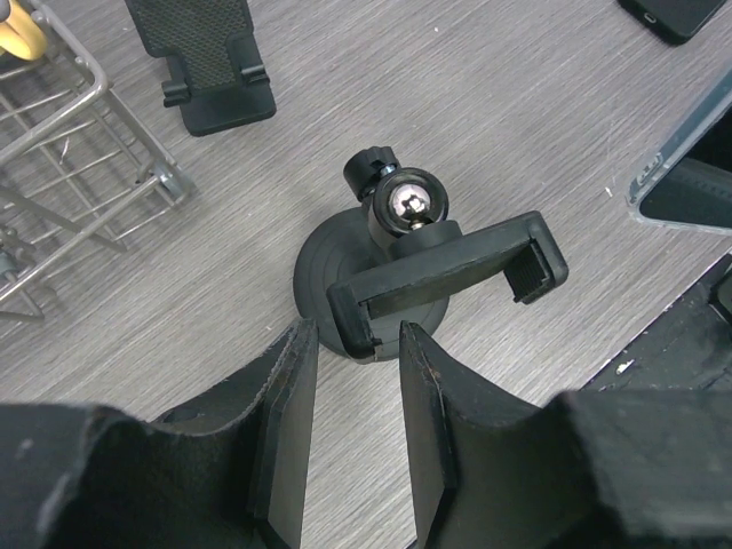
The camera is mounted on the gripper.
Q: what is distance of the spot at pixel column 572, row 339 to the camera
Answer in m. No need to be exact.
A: 0.33 metres or so.
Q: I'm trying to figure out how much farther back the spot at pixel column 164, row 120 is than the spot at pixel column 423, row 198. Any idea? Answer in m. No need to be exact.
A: I'd say 0.19 metres.
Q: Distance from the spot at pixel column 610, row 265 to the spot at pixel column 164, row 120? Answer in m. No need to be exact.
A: They're about 0.36 metres apart.
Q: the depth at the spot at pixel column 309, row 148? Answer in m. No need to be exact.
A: Depth: 0.34 metres.
